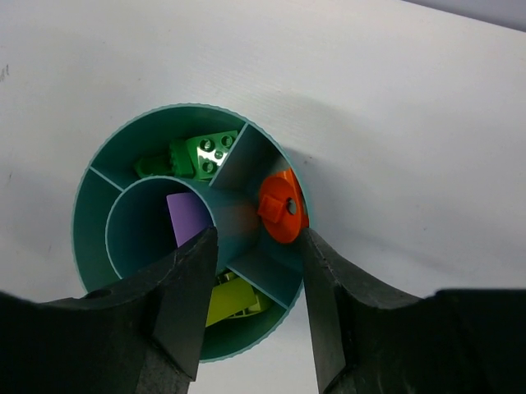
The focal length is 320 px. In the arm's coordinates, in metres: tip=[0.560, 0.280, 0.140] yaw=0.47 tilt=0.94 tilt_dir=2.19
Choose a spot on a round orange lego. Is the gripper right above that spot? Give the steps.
Round orange lego: at (281, 208)
Where the gripper would land: (284, 227)
Offset right in the picture ~ -0.002 m
Offset up in the picture ~ 0.013 m
Picture right, in the arm's axes = (cos(yaw), sin(yaw)) = (cos(0.47), sin(0.47)) = (0.892, 0.453)
Picture up, in the arm's axes = (-sin(yaw), cos(yaw)) = (-0.453, 0.892)
Move = offset right * picture right + offset up * picture up = -0.002 * (0.892, 0.453) + 0.013 * (-0.453, 0.892) = (-0.008, 0.011) m
Goal = tip + move = (0.560, 0.280) + (-0.008, 0.011) = (0.552, 0.291) m
Distance to move = sqrt((-0.008)**2 + 0.011**2) = 0.014 m
Lined up (within 0.02 m)? 0.014 < 0.02, so yes
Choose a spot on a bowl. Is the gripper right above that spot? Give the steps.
Bowl: at (83, 222)
Where the gripper would land: (284, 227)
Offset right in the picture ~ -0.120 m
Offset up in the picture ~ 0.003 m
Picture right, in the arm's axes = (cos(yaw), sin(yaw)) = (cos(0.47), sin(0.47)) = (0.892, 0.453)
Picture up, in the arm's axes = (-sin(yaw), cos(yaw)) = (-0.453, 0.892)
Move = offset right * picture right + offset up * picture up = -0.120 * (0.892, 0.453) + 0.003 * (-0.453, 0.892) = (-0.108, -0.052) m
Goal = tip + move = (0.560, 0.280) + (-0.108, -0.052) = (0.452, 0.228) m
Distance to move = sqrt((-0.108)**2 + (-0.052)**2) = 0.120 m
Lined up (within 0.02 m)? 0.120 >= 0.02, so no
